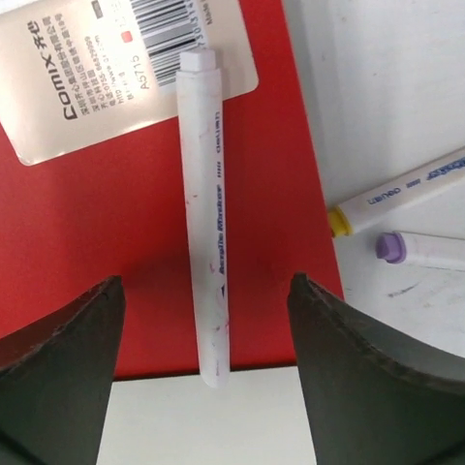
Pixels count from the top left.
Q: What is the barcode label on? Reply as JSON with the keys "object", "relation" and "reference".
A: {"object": "barcode label", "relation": "on", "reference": "flat red item"}
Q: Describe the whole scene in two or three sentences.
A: A white marker lies on a flat red item that has a Comix label with a barcode, on a pale surface. Two more white-bodied markers, one with a yellow end and one with a purple end, lie on the right. Two dark gripper fingers reach in from the bottom of the view.
Q: Looking at the white marker located at (204,194), how wide is it? Answer in inches.
A: 0.5
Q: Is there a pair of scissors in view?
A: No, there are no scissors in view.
